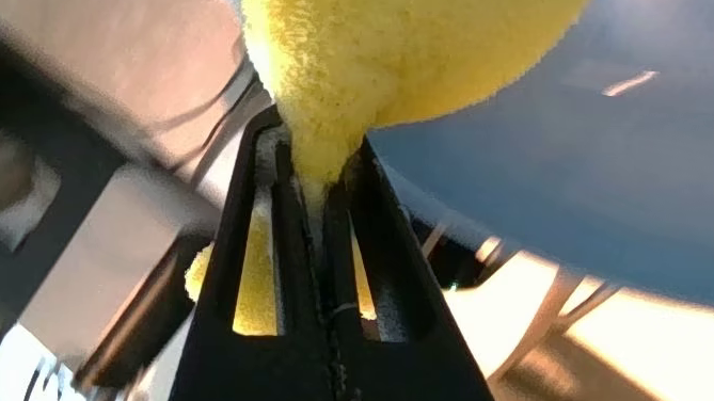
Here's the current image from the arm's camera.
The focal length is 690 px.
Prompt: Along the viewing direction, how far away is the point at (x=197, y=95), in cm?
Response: 135.7 cm.

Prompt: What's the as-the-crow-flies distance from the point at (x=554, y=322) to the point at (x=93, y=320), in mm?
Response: 823 mm.

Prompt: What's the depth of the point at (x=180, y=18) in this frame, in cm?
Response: 130.7 cm.

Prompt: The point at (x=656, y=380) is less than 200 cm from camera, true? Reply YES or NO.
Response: YES.

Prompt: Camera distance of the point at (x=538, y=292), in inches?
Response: 40.9 in.

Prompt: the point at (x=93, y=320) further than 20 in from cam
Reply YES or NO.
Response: NO.

